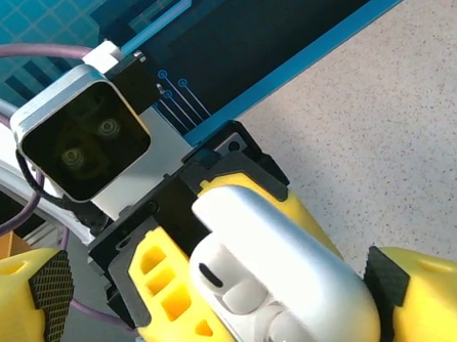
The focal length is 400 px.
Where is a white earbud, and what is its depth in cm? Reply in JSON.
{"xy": [227, 279], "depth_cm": 10.9}
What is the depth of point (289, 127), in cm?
64.7
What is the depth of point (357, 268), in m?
0.432
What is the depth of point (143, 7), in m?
0.690
